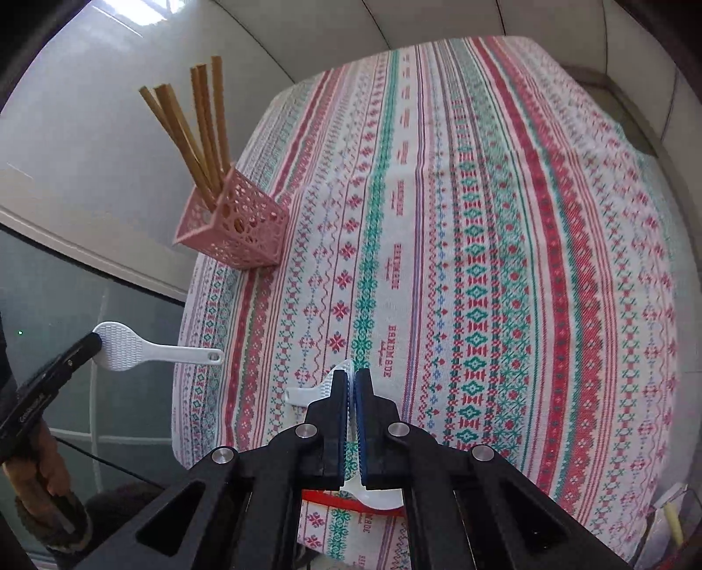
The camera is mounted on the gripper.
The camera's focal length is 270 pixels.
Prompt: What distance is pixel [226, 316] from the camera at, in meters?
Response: Pixel [226, 316] sits about 0.299 m away.

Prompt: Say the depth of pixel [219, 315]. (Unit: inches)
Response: 12.0 in or so.

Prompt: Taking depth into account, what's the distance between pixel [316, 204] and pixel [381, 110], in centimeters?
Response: I get 17.3 cm.

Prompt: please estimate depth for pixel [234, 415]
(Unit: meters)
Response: 0.255 m from the camera.

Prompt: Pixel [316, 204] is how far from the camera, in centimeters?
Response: The camera is 28.1 cm from pixel [316, 204].

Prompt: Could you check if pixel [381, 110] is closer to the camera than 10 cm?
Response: no

